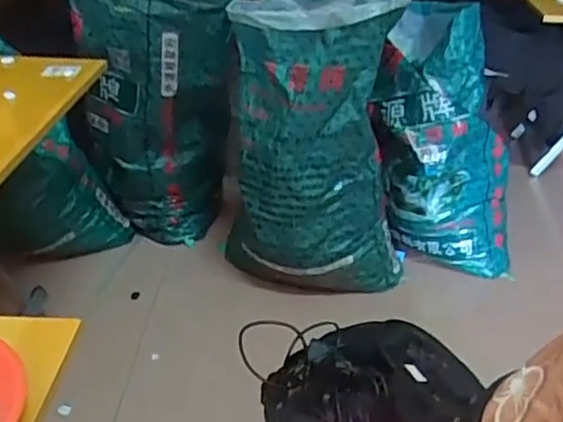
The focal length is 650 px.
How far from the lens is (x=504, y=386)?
1.080 ft

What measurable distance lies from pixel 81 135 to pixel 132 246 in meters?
0.270

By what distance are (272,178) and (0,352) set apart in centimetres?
72.2

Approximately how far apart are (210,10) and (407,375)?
77.0 cm

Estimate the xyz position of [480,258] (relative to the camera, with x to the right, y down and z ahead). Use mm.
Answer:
(418, 100, 1353)

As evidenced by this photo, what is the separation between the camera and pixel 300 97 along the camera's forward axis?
1.091 meters

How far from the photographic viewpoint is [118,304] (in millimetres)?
1306

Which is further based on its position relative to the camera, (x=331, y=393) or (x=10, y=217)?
(x=10, y=217)

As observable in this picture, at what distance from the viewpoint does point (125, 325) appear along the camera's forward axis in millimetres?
1279

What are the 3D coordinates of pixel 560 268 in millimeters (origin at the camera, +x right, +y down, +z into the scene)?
(687, 142, 1582)

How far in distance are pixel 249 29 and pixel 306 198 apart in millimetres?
317

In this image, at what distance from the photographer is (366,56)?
1.065 meters

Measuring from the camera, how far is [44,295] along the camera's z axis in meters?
1.244

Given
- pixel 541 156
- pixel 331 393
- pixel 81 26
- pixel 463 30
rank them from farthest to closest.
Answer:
1. pixel 541 156
2. pixel 81 26
3. pixel 463 30
4. pixel 331 393

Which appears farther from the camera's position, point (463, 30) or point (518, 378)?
point (463, 30)

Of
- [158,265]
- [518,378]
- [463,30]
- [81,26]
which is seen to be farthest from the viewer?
[158,265]

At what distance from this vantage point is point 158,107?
1.306 m

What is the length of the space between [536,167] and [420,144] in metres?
0.523

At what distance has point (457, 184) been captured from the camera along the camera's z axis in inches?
50.23

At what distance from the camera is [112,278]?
134.6 cm

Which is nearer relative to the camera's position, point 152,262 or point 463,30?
point 463,30

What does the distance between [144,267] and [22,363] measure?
889 mm

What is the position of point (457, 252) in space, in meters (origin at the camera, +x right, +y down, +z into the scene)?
(0.369, 0.086, 1.351)
